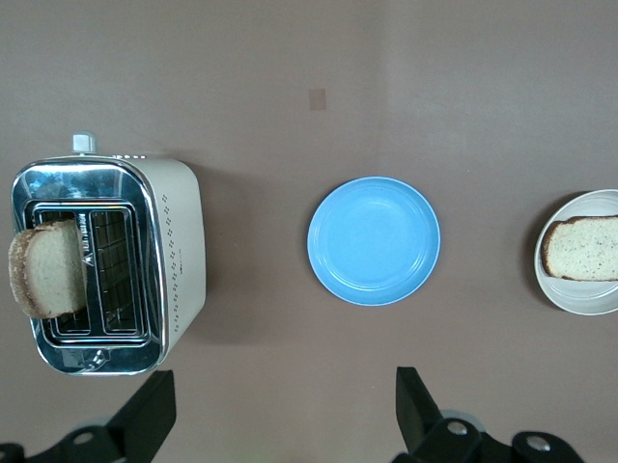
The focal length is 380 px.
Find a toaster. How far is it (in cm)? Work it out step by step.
Pixel: (133, 206)
Endpoints: (101, 155), (125, 374)
Size in pixels = √((125 - 101)² + (374 - 155)²) = 220 px
True size ≈ 24.6 cm
Depth = focal length · true size / size in pixels = 380 · 24.6 / 220 = 42.5 cm
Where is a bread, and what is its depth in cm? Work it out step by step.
Pixel: (45, 274)
Endpoints: (43, 224), (50, 317)
Size in pixels = √((50 - 43)² + (317 - 224)²) = 93 px
True size ≈ 9.7 cm
Depth = focal length · true size / size in pixels = 380 · 9.7 / 93 = 39.6 cm
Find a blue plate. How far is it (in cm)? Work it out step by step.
Pixel: (374, 231)
Endpoints: (308, 241), (439, 241)
Size in pixels = 439 - 308 = 131 px
True size ≈ 19.8 cm
Depth = focal length · true size / size in pixels = 380 · 19.8 / 131 = 57.4 cm
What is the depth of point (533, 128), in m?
0.55
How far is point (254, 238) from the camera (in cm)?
58.0
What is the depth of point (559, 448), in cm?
9.3
